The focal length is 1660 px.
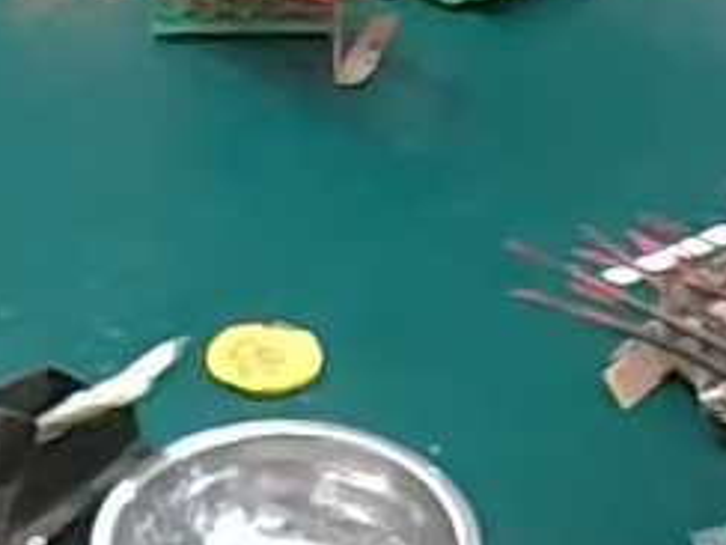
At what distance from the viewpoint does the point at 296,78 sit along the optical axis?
36.65 inches

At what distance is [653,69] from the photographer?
970mm

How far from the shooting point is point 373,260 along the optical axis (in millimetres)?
775

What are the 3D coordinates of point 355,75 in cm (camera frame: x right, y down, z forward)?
(-0.5, -11.1, 93.0)

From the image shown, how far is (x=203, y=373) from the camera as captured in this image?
695mm

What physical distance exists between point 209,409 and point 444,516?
130 mm

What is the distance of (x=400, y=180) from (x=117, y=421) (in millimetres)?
252

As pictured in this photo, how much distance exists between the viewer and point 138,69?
948mm

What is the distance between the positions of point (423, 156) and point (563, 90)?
0.390 ft

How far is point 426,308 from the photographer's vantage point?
745 mm

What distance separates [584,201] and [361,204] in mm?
111

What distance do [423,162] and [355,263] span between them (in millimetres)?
106

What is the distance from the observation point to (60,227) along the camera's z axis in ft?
2.62

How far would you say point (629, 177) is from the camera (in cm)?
85.2

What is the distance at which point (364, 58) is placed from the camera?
0.94 metres

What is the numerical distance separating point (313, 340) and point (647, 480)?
0.15 m

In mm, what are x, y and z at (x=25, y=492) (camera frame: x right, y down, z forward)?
(-121, 79, 591)

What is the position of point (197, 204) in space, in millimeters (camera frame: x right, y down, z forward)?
(-82, -34, 818)
